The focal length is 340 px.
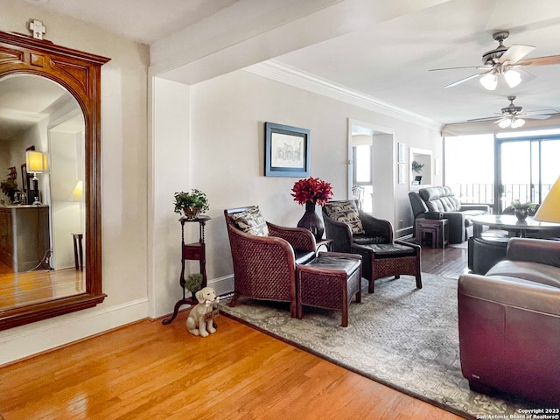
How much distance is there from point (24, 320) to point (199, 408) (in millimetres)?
1408

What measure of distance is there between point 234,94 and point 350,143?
86.4 inches

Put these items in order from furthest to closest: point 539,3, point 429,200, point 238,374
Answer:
point 429,200, point 539,3, point 238,374

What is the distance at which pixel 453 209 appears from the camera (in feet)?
24.0

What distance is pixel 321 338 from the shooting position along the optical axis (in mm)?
2537

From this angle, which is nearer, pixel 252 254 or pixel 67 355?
pixel 67 355

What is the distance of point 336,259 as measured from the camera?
10.5ft

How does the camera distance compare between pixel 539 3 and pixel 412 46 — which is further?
pixel 412 46

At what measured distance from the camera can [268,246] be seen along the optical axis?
294cm

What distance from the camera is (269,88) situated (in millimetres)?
3941

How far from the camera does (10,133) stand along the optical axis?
2.28m

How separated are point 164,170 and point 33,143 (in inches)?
36.7

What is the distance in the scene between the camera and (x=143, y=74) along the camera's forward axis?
114 inches

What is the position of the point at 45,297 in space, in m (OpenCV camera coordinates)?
(-1.66, 0.62, 2.43)

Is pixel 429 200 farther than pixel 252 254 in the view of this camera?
Yes

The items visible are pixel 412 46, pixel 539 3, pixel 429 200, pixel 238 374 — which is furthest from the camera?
pixel 429 200

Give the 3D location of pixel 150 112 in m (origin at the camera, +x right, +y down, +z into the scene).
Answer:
(-1.10, -0.82, 2.89)

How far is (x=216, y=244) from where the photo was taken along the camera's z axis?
3.51 meters

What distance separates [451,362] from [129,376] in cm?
201

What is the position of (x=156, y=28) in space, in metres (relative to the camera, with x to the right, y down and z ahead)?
(-0.94, -1.39, 2.62)

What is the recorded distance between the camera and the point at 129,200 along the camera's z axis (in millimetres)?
2855

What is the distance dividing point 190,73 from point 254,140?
1.14 m

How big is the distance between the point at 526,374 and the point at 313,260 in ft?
6.04
